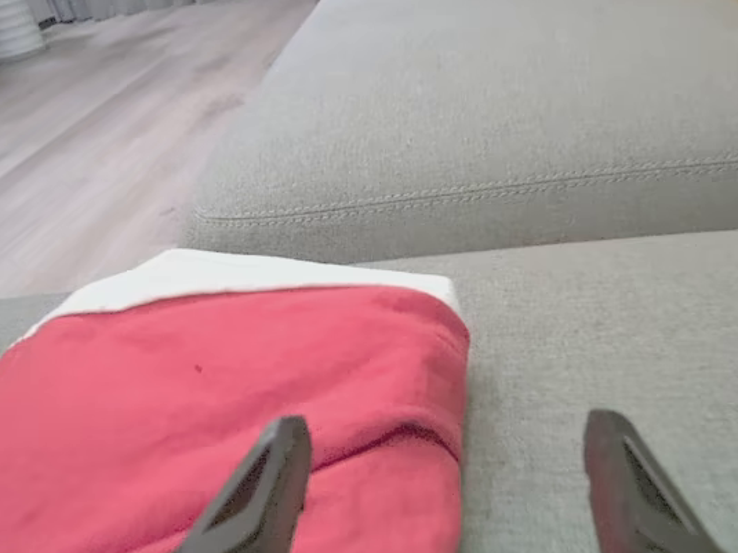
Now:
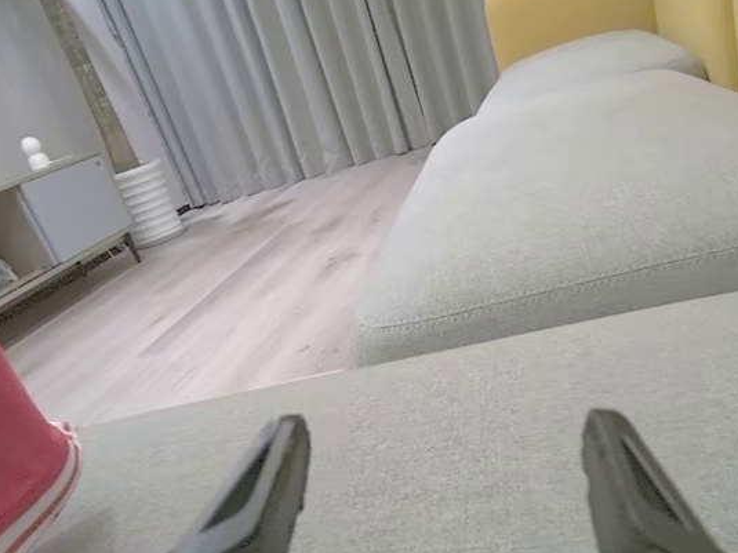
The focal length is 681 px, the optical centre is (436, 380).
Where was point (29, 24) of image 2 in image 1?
out of view
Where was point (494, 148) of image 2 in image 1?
out of view
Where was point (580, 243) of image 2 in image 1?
[477, 137]
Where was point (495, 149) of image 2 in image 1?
out of view
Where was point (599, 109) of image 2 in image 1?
out of view
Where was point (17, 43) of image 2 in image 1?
out of view
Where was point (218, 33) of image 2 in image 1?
out of view
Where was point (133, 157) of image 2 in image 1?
out of view
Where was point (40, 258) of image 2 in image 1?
out of view
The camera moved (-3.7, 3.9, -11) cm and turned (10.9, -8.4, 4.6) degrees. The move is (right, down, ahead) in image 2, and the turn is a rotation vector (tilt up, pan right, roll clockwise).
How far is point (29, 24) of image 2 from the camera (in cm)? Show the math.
In image 1: out of view, so can't triangulate
Depth by eye ≈ 305.5 cm
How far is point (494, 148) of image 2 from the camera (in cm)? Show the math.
In image 1: out of view, so can't triangulate
Depth by eye ≈ 104.4 cm
